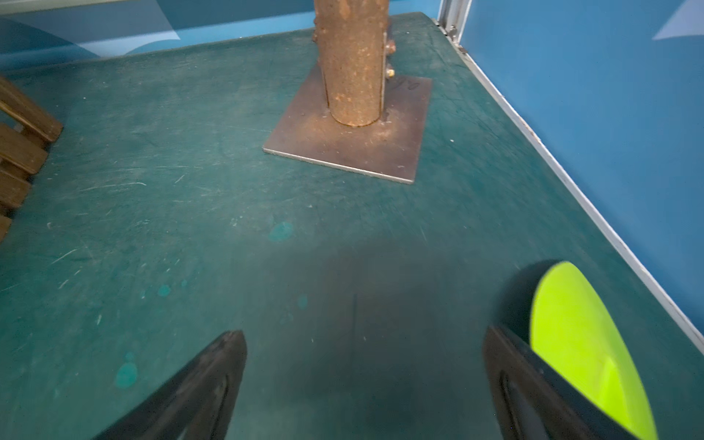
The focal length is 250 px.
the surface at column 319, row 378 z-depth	14.9 cm
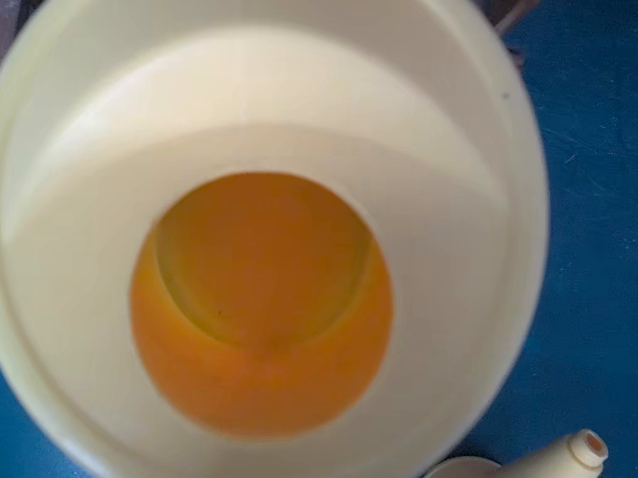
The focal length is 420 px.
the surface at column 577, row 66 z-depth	36.6 cm
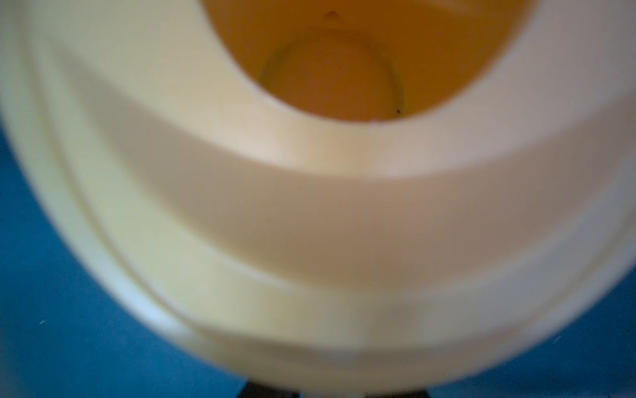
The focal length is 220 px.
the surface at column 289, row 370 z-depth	6.2 cm
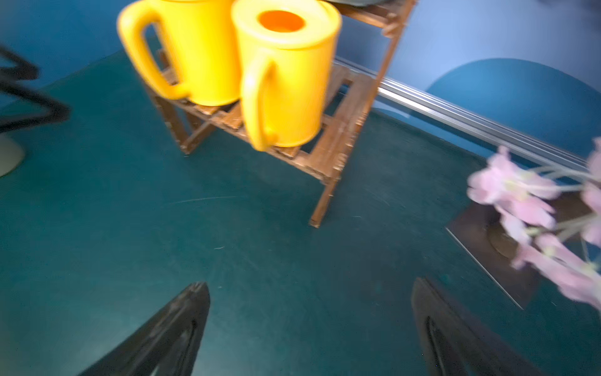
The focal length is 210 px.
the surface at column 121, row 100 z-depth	48.3 cm
